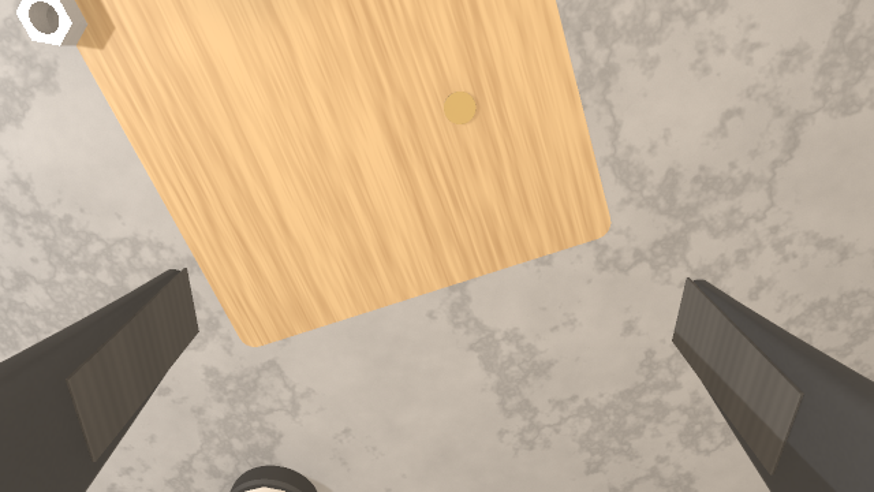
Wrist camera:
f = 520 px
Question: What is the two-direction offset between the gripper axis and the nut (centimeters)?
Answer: 27.7 to the left, 5.5 up

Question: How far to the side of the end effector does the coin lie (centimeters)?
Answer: 1.5 to the right

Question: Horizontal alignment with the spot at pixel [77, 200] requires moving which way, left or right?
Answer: left

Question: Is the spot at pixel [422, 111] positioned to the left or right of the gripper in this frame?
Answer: left

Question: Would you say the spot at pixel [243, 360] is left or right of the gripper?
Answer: left

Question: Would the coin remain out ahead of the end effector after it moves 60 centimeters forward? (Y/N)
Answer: N

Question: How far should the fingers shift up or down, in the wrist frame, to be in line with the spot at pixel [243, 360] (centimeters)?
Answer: 22.0 down

